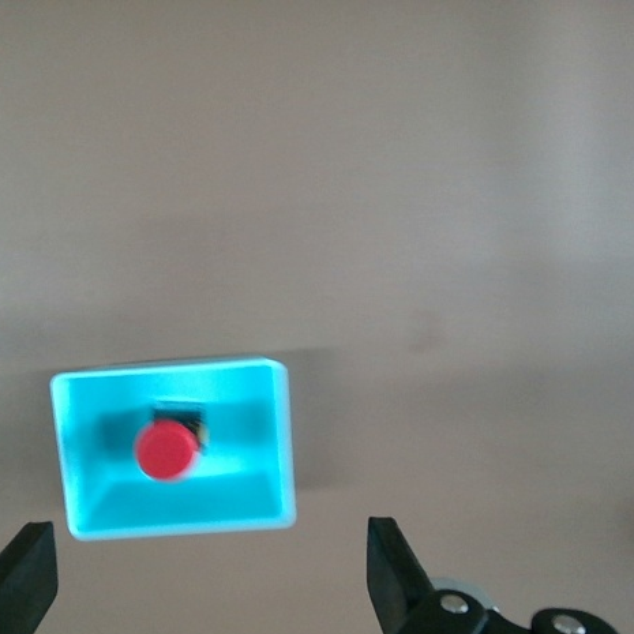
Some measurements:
- the cyan box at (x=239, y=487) depth along approach from the jaw tips: 22 centimetres
- claw tip to the red button distance: 16 centimetres
